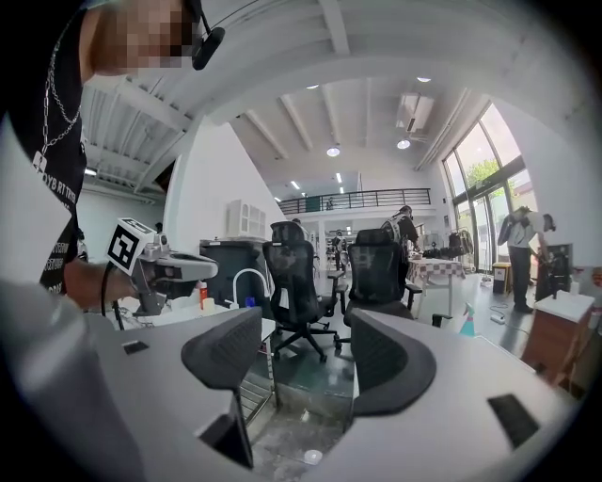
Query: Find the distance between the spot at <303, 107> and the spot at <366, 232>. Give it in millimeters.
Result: 6000mm
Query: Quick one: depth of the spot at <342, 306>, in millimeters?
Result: 1163mm
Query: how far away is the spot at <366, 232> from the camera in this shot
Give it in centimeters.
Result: 140.8cm
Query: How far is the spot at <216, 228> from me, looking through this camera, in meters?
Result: 2.288m
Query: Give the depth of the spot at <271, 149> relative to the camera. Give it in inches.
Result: 261.8in
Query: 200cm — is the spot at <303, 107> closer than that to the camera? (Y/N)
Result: N
